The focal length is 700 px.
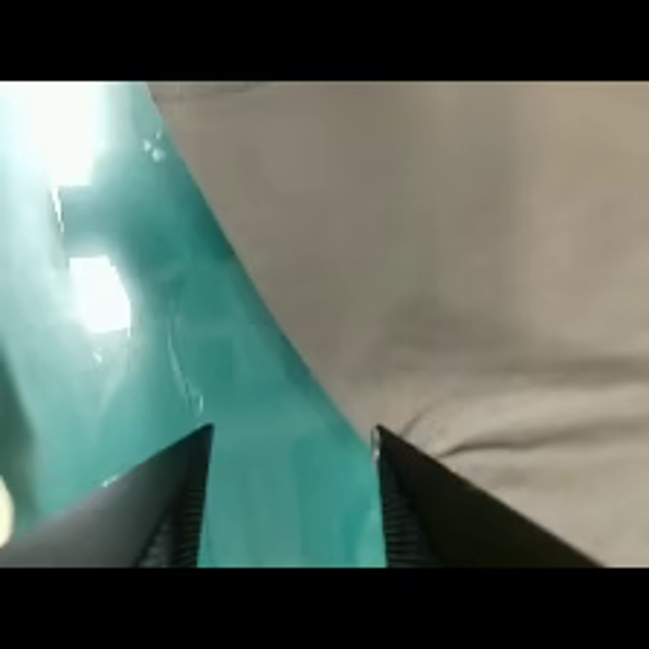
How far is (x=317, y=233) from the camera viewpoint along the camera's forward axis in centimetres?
21.3

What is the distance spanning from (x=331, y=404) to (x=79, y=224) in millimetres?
101

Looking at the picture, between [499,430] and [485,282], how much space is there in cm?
6.0

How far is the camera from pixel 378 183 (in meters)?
0.211

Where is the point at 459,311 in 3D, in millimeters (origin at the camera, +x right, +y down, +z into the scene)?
(53, -8, 234)

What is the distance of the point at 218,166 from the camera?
0.656ft

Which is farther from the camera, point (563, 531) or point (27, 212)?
point (563, 531)

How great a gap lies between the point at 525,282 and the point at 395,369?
0.052 metres

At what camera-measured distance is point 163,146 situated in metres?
0.196

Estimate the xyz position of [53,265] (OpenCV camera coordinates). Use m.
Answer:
(-0.073, -0.021, 0.205)

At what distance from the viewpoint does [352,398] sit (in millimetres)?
241

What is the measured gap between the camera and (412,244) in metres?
0.221

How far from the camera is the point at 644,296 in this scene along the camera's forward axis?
24.4 centimetres

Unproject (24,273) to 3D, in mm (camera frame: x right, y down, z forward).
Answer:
(-82, -18, 205)

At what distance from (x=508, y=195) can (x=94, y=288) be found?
13.2 centimetres

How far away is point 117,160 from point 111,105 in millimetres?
15

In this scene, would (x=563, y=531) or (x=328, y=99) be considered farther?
(x=563, y=531)

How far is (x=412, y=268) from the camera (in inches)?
8.81

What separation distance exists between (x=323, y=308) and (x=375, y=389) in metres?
0.037

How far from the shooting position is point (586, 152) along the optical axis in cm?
21.9
